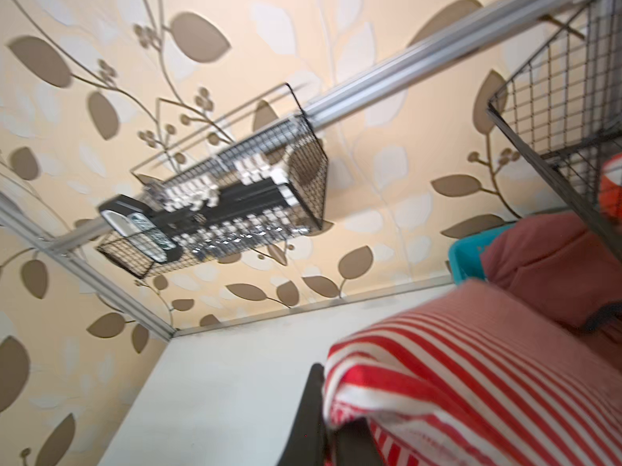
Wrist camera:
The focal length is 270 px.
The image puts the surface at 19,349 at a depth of 71cm.
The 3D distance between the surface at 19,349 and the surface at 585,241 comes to 118cm.
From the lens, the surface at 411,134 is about 41cm away.
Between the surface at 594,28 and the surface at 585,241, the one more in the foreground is the surface at 594,28.
